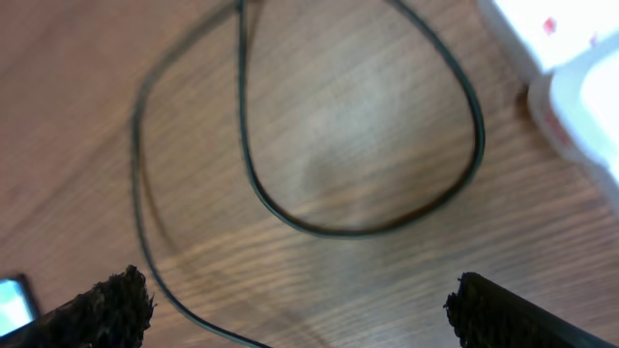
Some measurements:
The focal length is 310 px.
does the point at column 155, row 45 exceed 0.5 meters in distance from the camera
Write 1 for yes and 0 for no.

0

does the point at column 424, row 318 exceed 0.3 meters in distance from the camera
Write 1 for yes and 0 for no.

0

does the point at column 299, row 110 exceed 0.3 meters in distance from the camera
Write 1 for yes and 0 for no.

0

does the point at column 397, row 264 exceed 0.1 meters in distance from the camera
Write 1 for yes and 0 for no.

1

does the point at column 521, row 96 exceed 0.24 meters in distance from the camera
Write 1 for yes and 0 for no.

0

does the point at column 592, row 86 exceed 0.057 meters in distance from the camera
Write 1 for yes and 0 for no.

1

